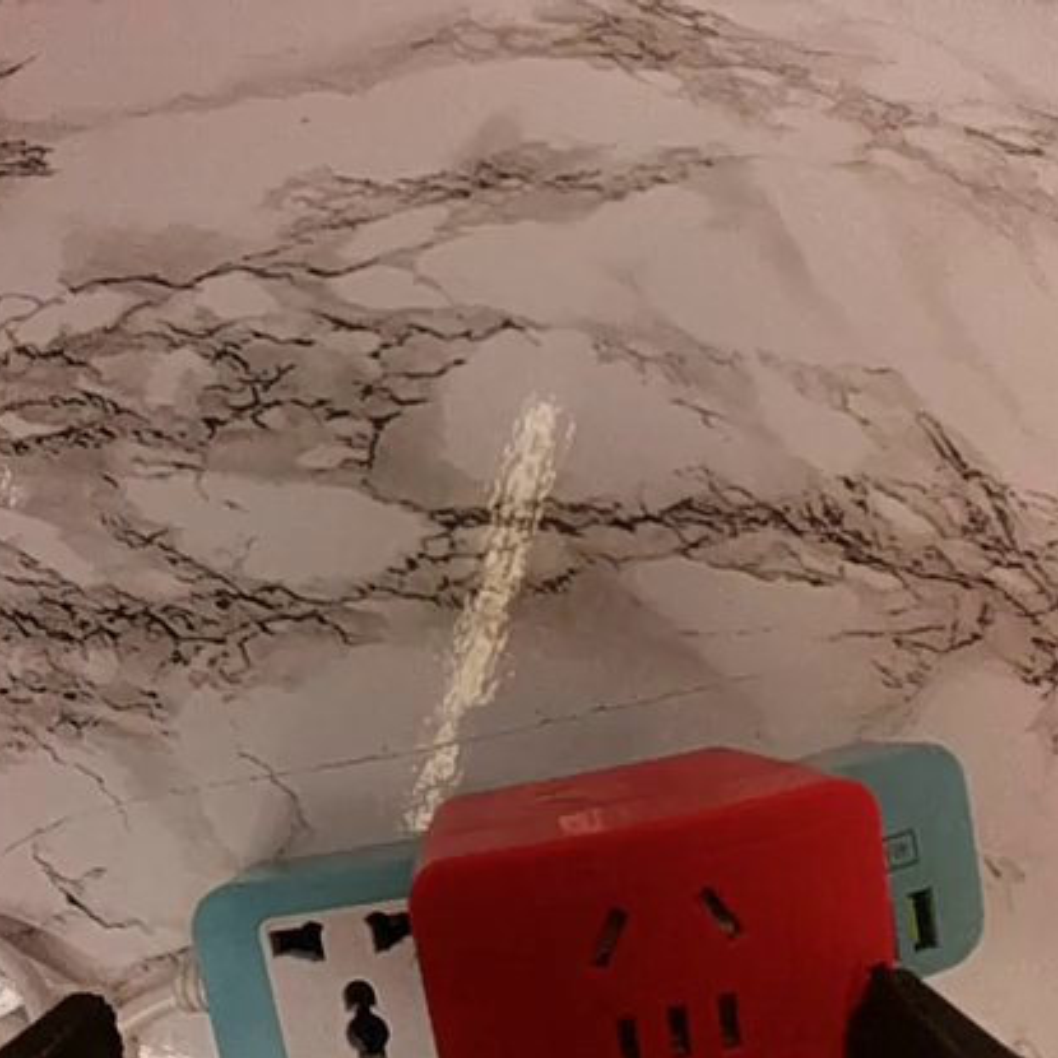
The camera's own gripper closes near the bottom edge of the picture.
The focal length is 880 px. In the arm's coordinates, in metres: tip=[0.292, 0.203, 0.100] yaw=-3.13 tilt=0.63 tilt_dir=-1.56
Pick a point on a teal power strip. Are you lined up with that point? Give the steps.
Teal power strip: pixel (299, 931)
Going straight down, the gripper lands at: (483, 1047)
Offset right in the picture ≈ -0.034 m
Offset up in the picture ≈ 0.002 m
Picture right, in the arm's axes = (cos(yaw), sin(yaw)) = (cos(-3.13), sin(-3.13)) = (-1.000, -0.012)
Picture up, in the arm's axes = (-sin(yaw), cos(yaw)) = (0.012, -1.000)
Move = offset right × picture right + offset up × picture up = -0.034 × (-1.000, -0.012) + 0.002 × (0.012, -1.000) = (0.034, -0.002) m
Goal = tip + move = (0.292, 0.203) + (0.034, -0.002) = (0.326, 0.201) m
Length of the move = √(0.034² + (-0.002)²) = 0.034 m
Lined up (within 0.02 m)? 0.034 ≥ 0.02, so no
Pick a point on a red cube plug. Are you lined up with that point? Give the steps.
Red cube plug: pixel (651, 942)
Going straight down, the gripper lands at: (483, 1047)
Offset right in the picture ≈ 0.020 m
Offset up in the picture ≈ 0.013 m
Picture right, in the arm's axes = (cos(yaw), sin(yaw)) = (cos(-3.13), sin(-3.13)) = (-1.000, -0.012)
Picture up, in the arm's axes = (-sin(yaw), cos(yaw)) = (0.012, -1.000)
Move = offset right × picture right + offset up × picture up = 0.020 × (-1.000, -0.012) + 0.013 × (0.012, -1.000) = (-0.020, -0.013) m
Goal = tip + move = (0.292, 0.203) + (-0.020, -0.013) = (0.272, 0.190) m
Length of the move = √((-0.020)² + (-0.013)²) = 0.024 m
Lined up (within 0.02 m)? 0.024 ≥ 0.02, so no
